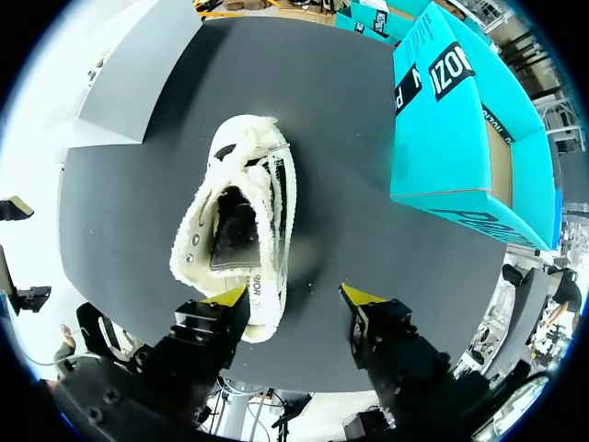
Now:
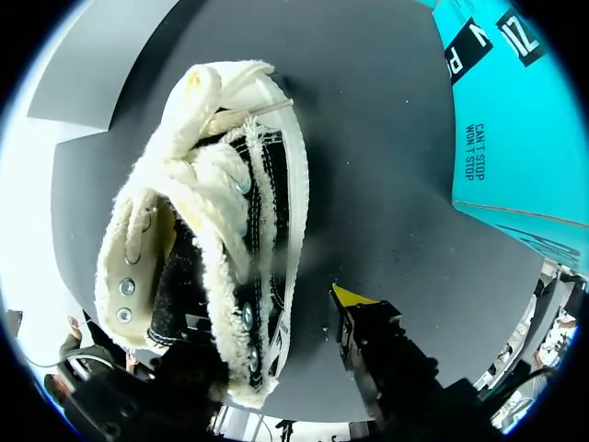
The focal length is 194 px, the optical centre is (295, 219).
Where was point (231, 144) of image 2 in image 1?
[262, 165]
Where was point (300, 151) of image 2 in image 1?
[292, 169]
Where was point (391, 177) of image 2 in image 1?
[347, 182]
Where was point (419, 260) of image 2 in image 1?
[371, 236]
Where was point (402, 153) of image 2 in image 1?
[355, 167]
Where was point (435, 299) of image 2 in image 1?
[390, 267]
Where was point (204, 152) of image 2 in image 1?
[252, 168]
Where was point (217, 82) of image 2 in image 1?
[256, 134]
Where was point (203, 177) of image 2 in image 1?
[253, 179]
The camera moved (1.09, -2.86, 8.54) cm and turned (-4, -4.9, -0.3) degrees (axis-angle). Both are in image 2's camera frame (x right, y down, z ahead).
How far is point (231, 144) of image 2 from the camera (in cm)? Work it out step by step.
Match in image 1: (262, 165)
Lens distortion: too large to triangulate
Depth ≈ 7.5 cm
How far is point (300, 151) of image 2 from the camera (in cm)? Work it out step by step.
Match in image 1: (292, 169)
Lens distortion: small
Without the rotation = (292, 169) rotated by (4, 4.9, 0.3) degrees = (309, 154)
Disparity in x = 309 − 300 = 9 px, too small to triangulate
Depth ≈ 10.2 cm
